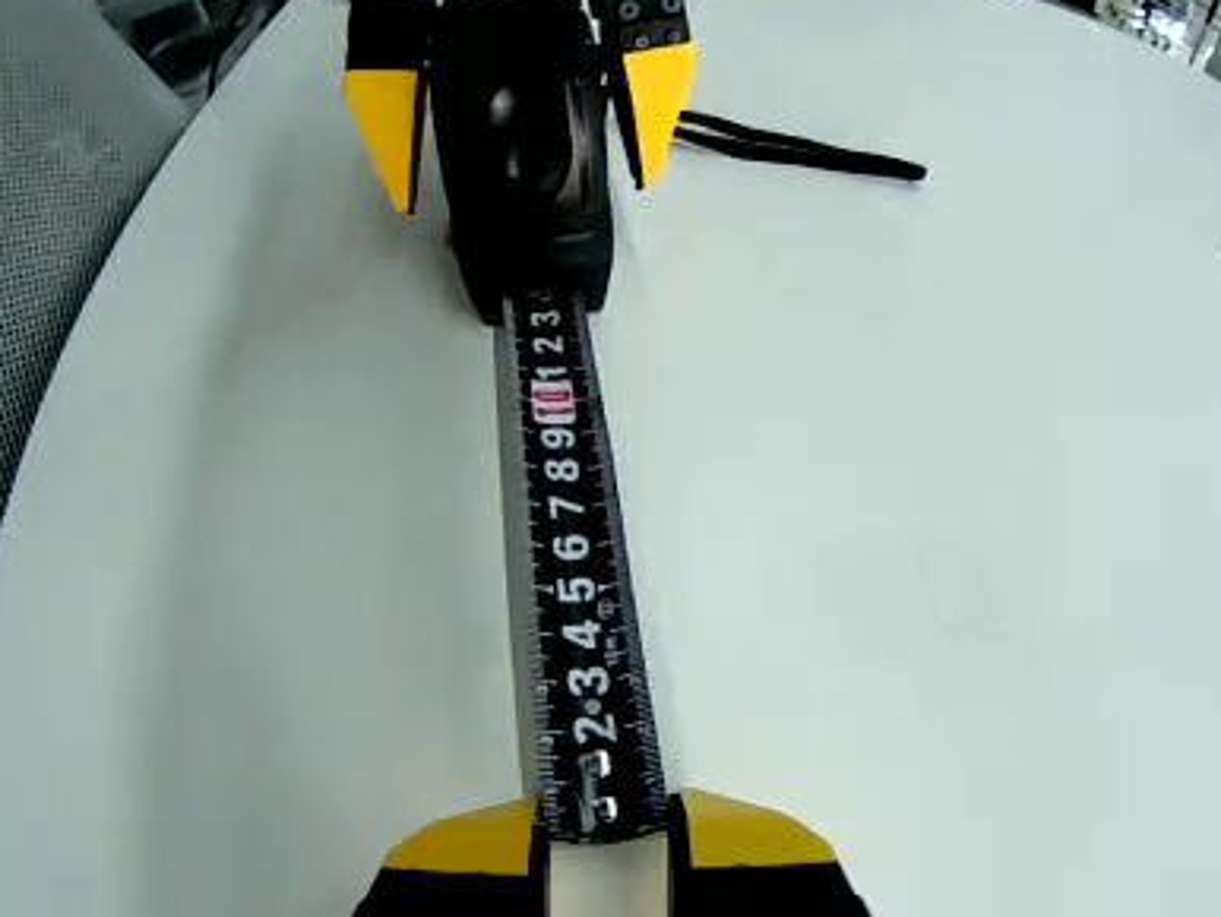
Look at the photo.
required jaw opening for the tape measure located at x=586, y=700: 2.5 centimeters.
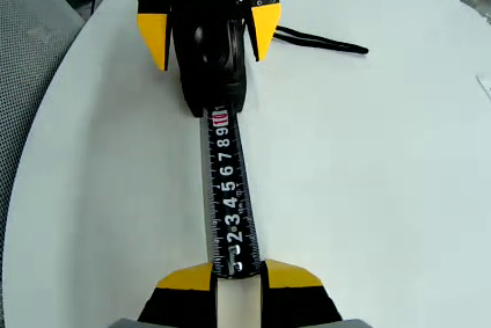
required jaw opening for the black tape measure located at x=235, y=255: 2.2 centimeters.
